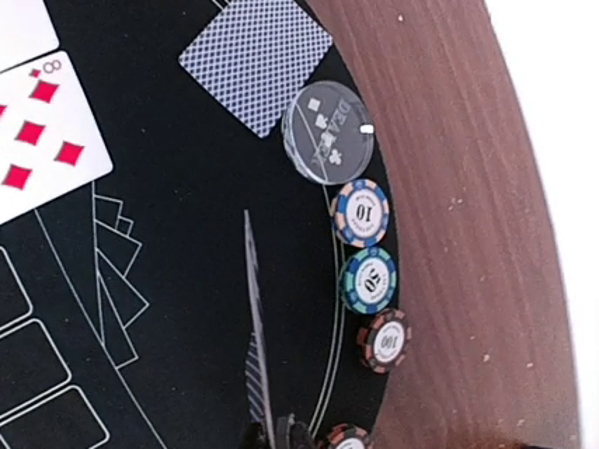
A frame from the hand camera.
Given point (500, 13) and point (285, 75), the farther one from the lens is point (500, 13).
Point (382, 90) sits 0.306 meters from the camera.
The nearer to the camera, of point (375, 327) and point (505, 359), is point (375, 327).
The image puts point (180, 378) at a depth of 0.221 meters.
The distance between the lens and point (535, 110) is 0.422 meters.
